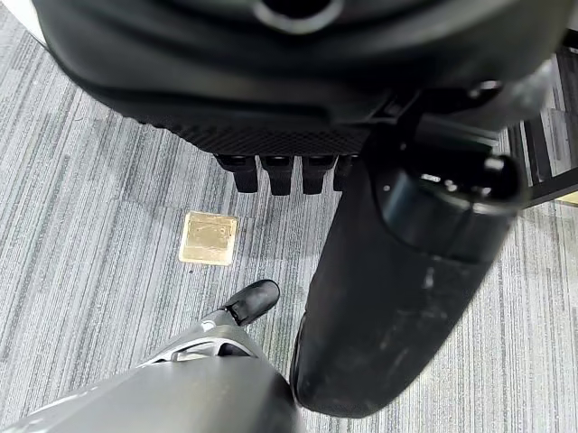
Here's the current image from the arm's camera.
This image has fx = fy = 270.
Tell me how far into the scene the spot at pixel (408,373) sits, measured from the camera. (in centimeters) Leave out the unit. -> 6.8
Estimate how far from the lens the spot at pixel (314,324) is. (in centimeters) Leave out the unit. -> 7.7
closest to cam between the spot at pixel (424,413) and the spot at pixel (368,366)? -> spot at pixel (368,366)
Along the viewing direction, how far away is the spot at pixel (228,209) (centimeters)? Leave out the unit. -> 66.1
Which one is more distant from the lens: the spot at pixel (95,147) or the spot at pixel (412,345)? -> spot at pixel (95,147)
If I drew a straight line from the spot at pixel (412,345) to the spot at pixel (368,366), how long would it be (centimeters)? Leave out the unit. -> 1.4
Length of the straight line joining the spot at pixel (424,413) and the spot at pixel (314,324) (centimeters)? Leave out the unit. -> 71.9
